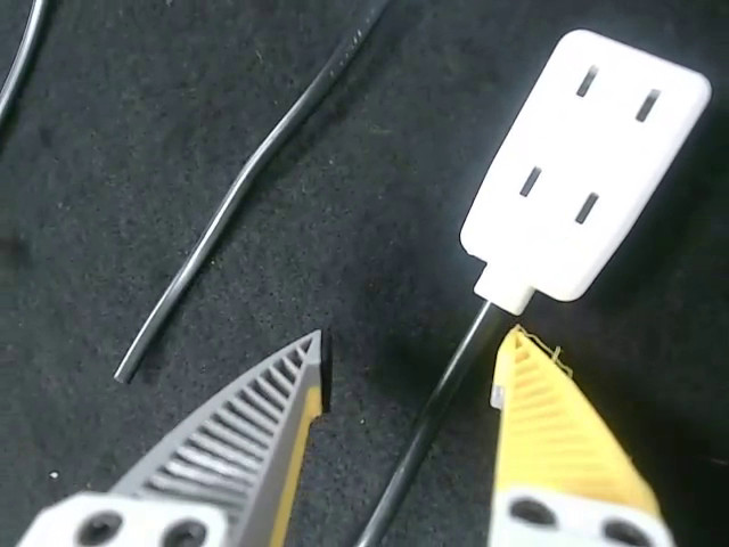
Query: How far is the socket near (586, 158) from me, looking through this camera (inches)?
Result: 4.1 in
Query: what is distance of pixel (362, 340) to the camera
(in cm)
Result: 13.6 cm
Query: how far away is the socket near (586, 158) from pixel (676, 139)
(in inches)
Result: 0.6 in
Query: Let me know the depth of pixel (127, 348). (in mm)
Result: 160 mm
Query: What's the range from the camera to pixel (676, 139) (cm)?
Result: 9.9 cm
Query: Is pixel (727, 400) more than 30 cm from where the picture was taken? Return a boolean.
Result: false
